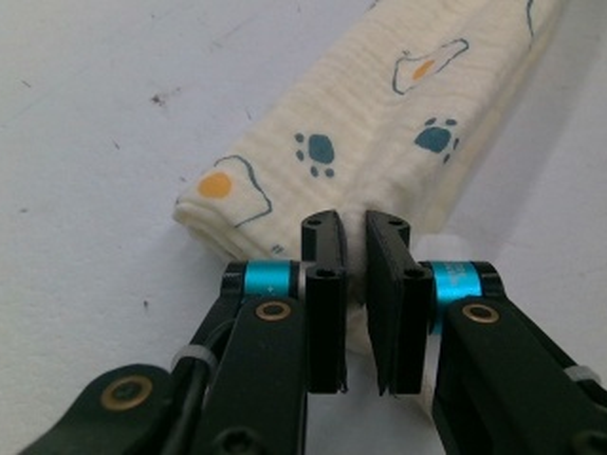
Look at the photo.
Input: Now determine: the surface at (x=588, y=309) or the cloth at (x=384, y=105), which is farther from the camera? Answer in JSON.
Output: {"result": "cloth at (x=384, y=105)"}
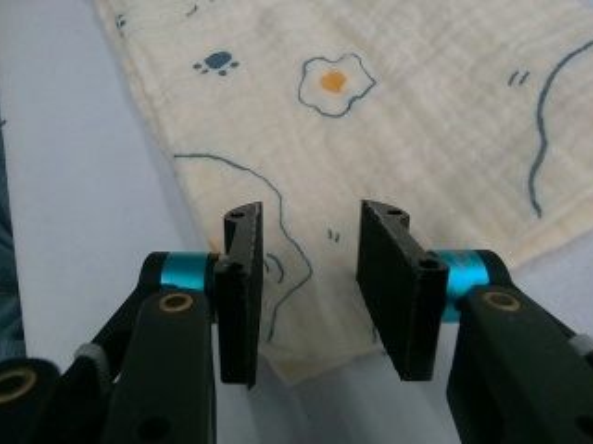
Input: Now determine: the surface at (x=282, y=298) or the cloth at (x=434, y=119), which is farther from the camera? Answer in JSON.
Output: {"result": "cloth at (x=434, y=119)"}
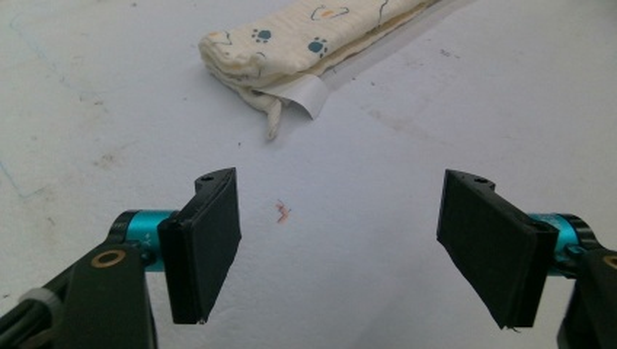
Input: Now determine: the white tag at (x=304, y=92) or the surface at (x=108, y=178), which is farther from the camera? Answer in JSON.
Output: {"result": "white tag at (x=304, y=92)"}
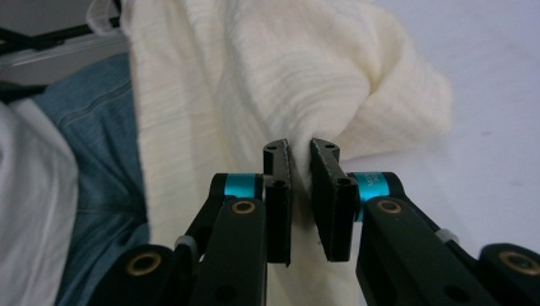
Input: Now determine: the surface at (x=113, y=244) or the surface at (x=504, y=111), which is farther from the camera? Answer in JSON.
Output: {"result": "surface at (x=113, y=244)"}
